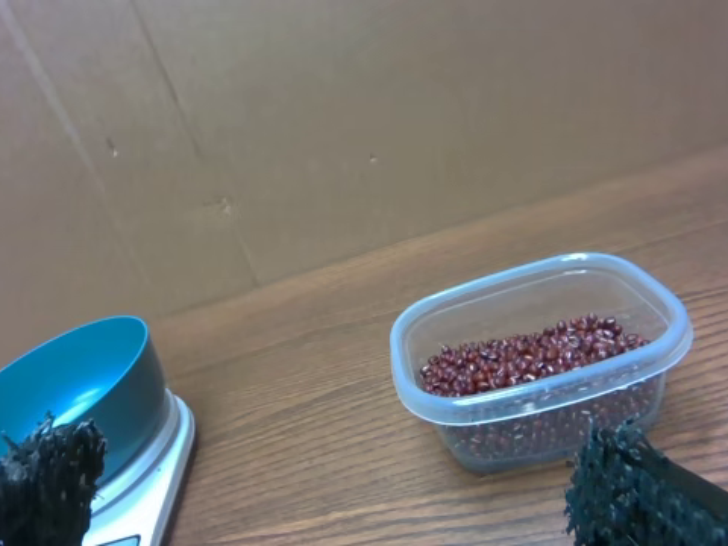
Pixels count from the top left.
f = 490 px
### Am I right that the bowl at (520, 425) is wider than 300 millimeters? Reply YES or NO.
NO

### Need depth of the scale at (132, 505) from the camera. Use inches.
It's roughly 13.3 inches from the lens.

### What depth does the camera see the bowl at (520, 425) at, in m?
Close to 0.259 meters.

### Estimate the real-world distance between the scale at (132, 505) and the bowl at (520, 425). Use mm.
I get 265 millimeters.

